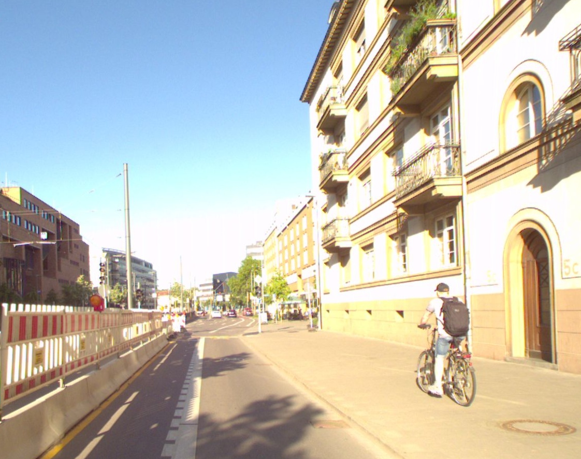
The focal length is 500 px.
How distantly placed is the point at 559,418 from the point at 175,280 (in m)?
66.1

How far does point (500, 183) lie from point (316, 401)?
7510 millimetres

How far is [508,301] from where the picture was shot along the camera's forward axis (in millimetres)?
12612

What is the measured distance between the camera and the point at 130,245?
90.7 ft

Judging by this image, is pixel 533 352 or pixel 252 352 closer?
pixel 533 352

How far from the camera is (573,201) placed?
10.7 m

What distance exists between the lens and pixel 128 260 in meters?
27.3

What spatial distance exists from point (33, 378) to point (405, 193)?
43.3ft

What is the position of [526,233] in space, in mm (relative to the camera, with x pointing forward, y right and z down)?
(12449, 5063, 195)

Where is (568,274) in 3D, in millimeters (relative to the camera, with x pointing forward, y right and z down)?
(10695, 5141, 926)

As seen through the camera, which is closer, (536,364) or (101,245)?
(536,364)

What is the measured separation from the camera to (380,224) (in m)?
21.2

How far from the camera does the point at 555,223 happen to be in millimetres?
11199

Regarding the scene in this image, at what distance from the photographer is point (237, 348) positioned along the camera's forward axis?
19.7 metres

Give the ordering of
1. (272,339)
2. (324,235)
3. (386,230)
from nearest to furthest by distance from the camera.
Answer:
(386,230)
(272,339)
(324,235)

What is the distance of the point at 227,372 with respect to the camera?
1202cm

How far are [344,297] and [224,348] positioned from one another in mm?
9092

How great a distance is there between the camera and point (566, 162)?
36.0 ft

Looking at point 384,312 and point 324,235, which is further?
point 324,235

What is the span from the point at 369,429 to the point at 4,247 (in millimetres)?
74801

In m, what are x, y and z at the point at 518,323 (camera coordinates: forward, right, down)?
(12.46, 5.06, 2.19)

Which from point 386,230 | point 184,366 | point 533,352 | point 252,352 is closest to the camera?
point 533,352

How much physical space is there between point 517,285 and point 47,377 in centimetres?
1064
